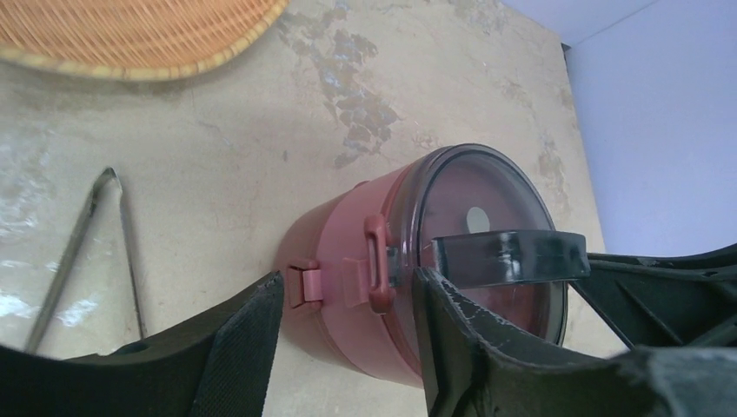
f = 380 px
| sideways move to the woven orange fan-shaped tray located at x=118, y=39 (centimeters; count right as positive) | -18 |
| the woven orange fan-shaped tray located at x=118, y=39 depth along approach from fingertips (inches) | 8 |
